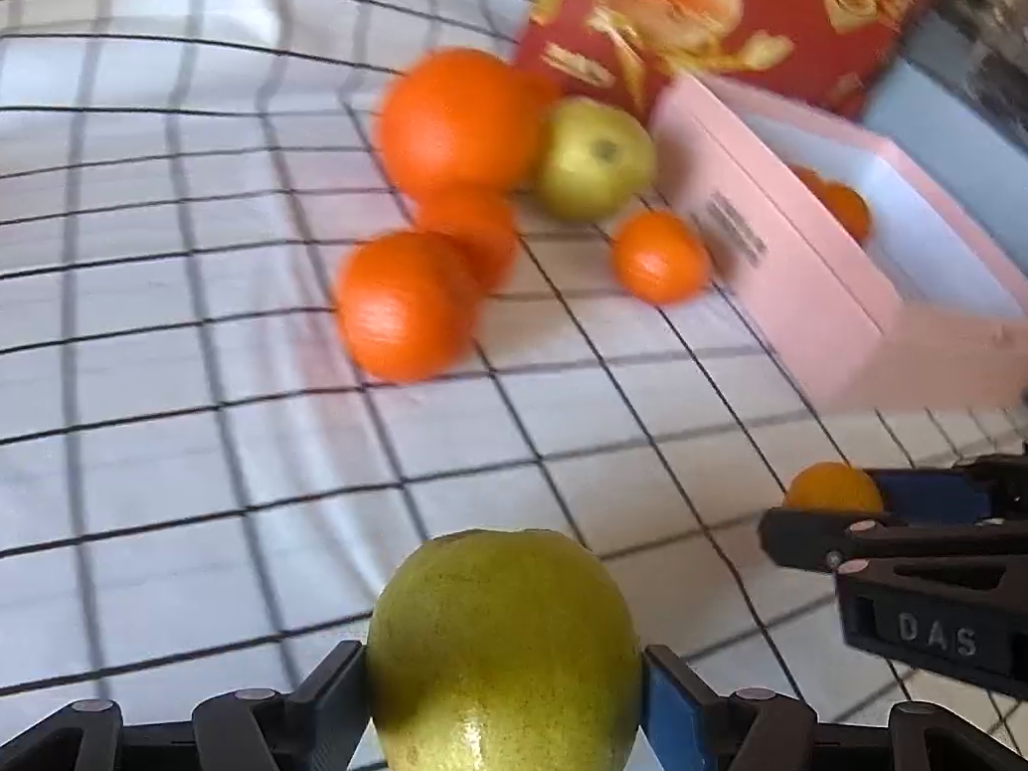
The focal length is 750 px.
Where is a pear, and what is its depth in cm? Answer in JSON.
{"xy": [499, 652], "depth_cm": 11.7}
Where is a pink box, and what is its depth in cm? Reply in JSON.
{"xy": [920, 319], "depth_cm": 27.0}
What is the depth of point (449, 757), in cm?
11.5
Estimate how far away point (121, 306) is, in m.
0.23
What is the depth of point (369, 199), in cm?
30.6
